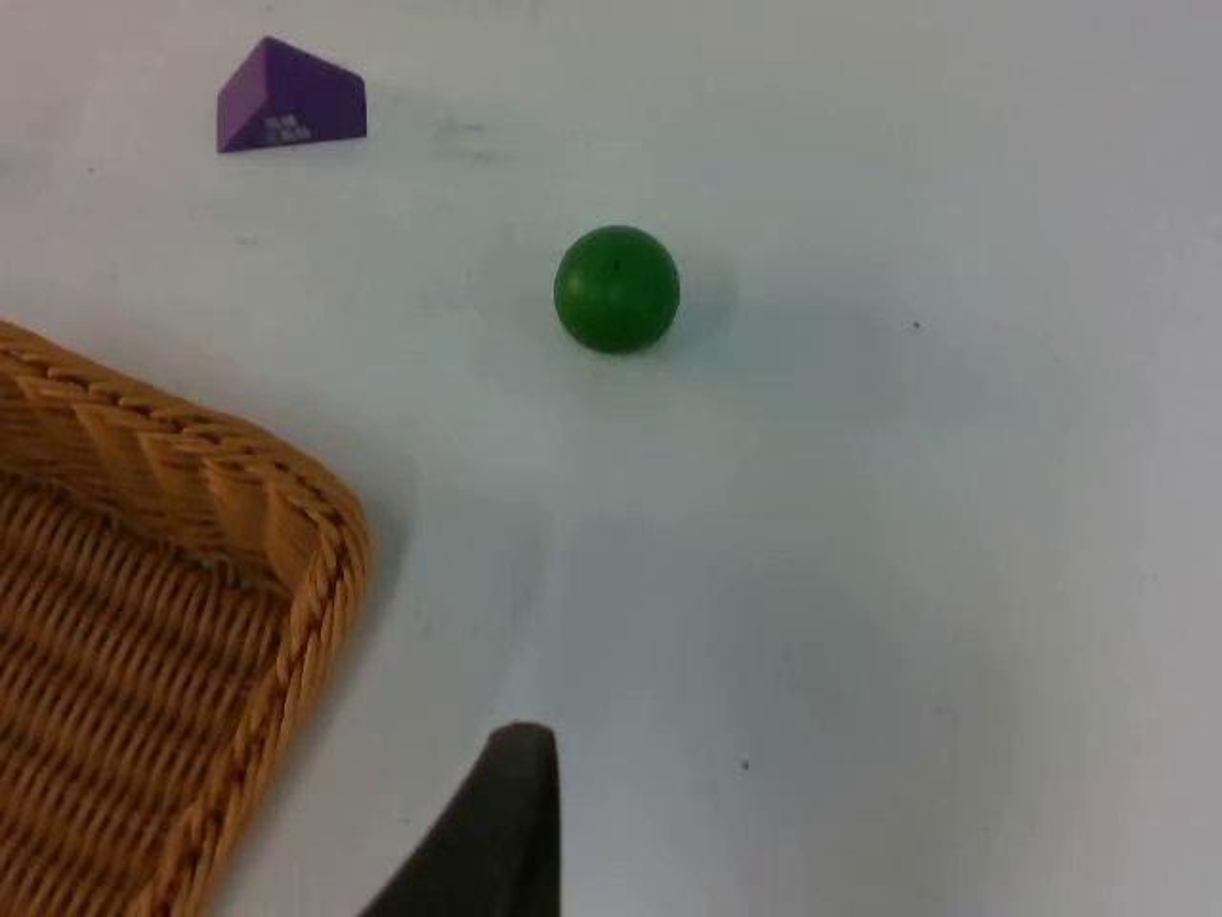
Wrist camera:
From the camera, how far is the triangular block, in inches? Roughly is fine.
17 inches

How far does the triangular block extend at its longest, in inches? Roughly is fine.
2 inches

